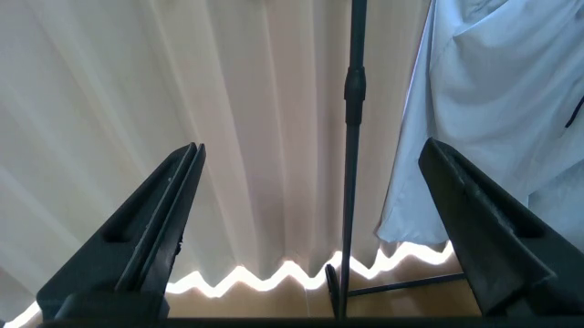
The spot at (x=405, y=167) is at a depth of 60.6 cm.
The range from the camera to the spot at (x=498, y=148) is 50.9 cm.
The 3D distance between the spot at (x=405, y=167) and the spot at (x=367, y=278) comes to 55.5 cm.
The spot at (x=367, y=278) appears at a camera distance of 100.6 cm.
